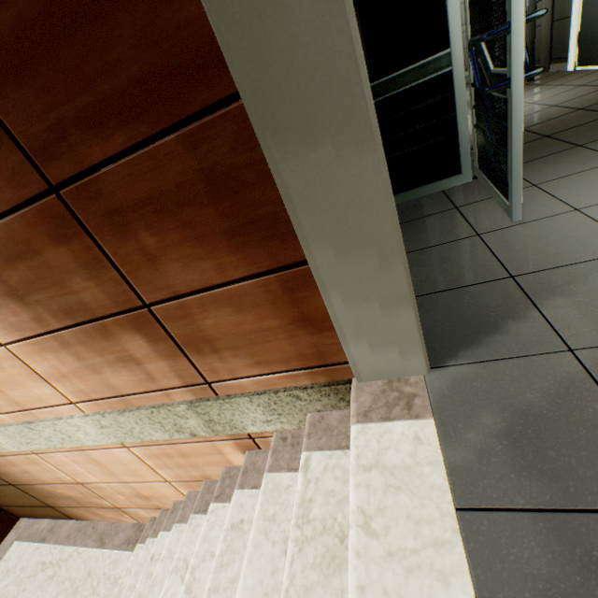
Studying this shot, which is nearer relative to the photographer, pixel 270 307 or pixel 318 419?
pixel 270 307

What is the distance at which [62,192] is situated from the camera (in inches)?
39.4

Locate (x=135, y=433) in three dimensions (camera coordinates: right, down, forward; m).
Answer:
(-1.03, 0.84, 1.87)

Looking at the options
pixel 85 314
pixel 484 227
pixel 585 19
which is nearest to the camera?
pixel 85 314

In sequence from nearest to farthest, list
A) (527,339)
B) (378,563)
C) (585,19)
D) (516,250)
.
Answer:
(378,563)
(527,339)
(516,250)
(585,19)

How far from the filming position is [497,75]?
1.62 m

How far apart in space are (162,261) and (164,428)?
46.1 inches

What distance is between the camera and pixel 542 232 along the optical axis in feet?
5.41

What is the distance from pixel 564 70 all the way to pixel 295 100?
6.33m

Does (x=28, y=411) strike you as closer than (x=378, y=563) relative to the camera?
No

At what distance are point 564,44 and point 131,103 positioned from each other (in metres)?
6.59

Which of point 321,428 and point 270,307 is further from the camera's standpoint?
point 321,428

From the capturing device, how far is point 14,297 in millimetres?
1345

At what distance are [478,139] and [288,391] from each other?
2374 millimetres

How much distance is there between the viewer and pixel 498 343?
119cm

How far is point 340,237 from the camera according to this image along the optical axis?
914 millimetres

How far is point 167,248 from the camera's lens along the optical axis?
1.07m

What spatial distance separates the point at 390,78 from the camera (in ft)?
7.36

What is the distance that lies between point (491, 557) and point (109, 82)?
1.54 meters

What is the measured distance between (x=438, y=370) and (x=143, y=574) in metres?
2.59

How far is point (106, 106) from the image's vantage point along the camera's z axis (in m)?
0.82

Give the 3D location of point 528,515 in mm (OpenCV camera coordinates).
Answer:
(583, 549, 759)

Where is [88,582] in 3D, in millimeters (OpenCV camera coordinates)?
(-1967, 2647, 2791)
